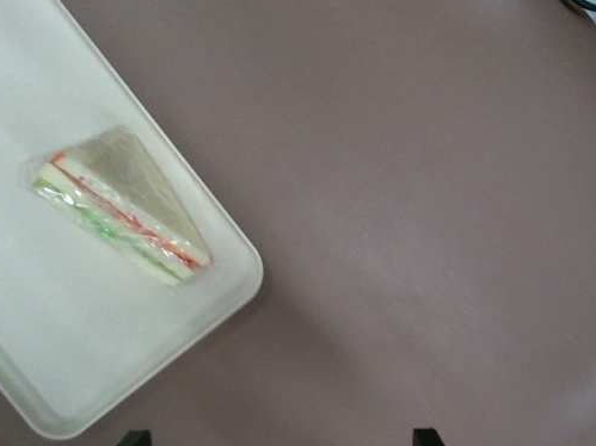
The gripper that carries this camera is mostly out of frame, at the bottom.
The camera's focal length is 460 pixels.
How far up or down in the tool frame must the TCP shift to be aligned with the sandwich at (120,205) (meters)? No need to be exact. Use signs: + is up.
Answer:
0.08
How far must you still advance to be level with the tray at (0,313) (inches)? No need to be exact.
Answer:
11
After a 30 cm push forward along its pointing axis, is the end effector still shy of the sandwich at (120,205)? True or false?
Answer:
False
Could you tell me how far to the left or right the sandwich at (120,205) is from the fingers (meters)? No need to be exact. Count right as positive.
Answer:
-0.13
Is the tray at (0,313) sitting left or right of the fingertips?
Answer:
left
